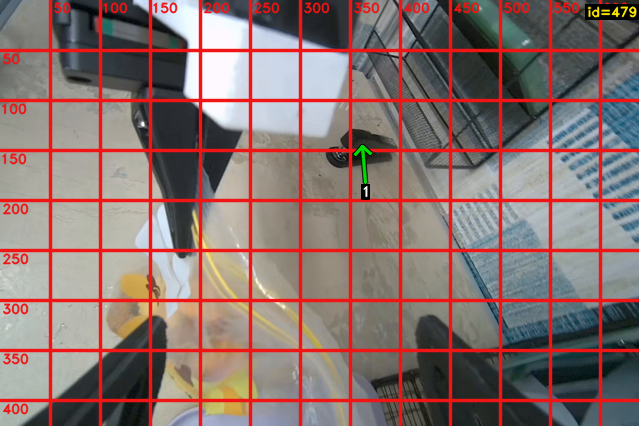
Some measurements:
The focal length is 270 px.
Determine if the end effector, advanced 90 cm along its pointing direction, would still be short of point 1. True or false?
False

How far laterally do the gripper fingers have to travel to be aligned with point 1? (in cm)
Right: 12.0 cm

